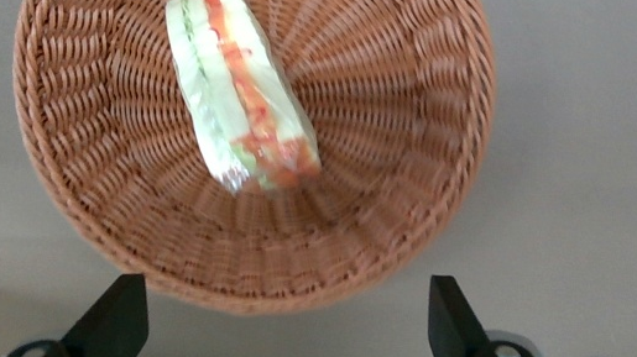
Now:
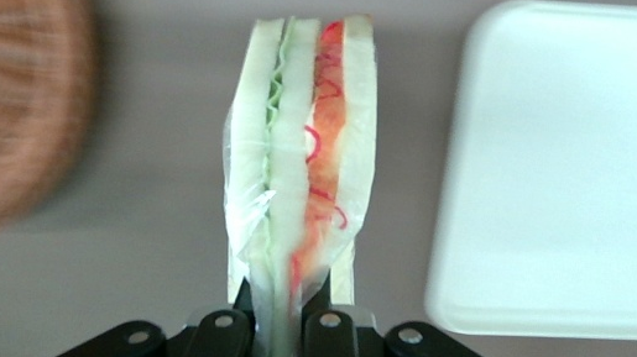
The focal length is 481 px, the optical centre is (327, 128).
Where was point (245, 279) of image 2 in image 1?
on the gripper
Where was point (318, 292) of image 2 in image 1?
on the gripper
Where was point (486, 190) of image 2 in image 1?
out of view
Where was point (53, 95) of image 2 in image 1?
[467, 154]
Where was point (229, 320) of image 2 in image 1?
on the gripper
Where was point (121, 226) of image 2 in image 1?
hidden
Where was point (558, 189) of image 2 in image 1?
out of view
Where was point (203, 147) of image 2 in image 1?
[537, 198]
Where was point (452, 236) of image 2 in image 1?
out of view
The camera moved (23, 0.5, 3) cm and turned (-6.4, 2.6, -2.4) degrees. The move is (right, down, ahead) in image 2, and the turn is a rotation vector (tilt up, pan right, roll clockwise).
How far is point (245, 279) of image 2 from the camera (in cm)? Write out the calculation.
Same point in image 1: it moves with the camera, so can't triangulate
Estimated depth ≈ 13.7 cm
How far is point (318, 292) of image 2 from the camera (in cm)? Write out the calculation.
Same point in image 1: it moves with the camera, so can't triangulate
Estimated depth ≈ 13.2 cm
